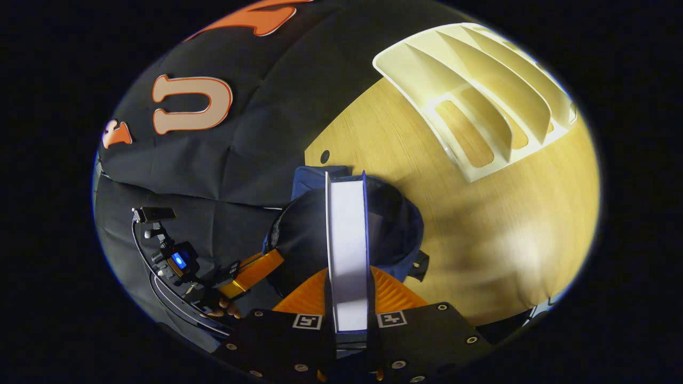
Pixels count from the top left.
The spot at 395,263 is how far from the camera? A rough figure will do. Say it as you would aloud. Twenty-nine centimetres
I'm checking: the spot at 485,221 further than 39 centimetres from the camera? No
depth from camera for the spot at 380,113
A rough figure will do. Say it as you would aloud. Forty-two centimetres
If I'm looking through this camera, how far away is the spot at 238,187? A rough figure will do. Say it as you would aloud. Sixty-six centimetres
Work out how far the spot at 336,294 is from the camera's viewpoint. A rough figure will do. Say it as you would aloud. Twelve centimetres
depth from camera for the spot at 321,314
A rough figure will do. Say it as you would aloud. Seven centimetres
